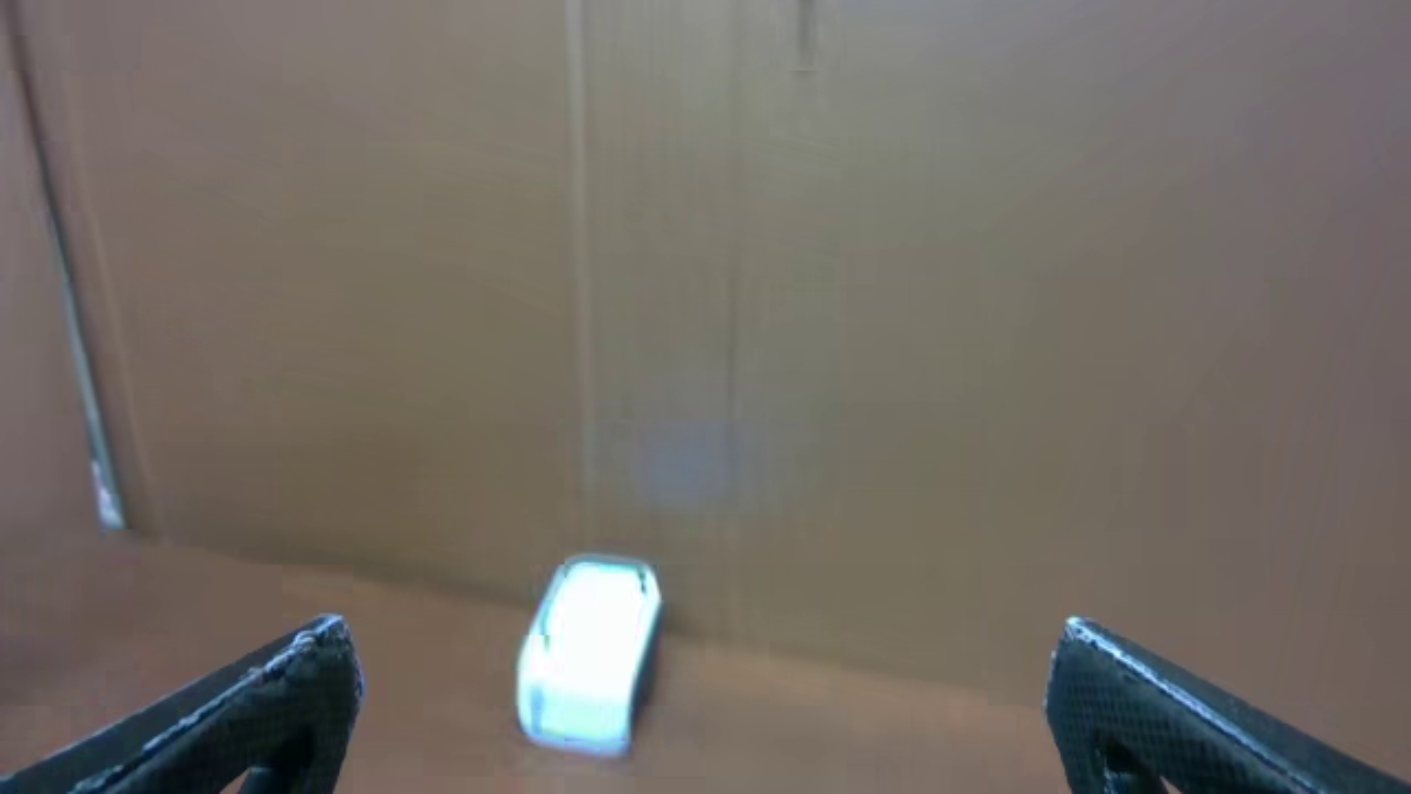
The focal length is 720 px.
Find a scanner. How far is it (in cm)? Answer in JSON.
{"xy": [591, 653], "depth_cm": 55.2}
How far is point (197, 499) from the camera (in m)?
0.880
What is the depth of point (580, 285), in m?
0.639
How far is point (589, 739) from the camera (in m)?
0.537
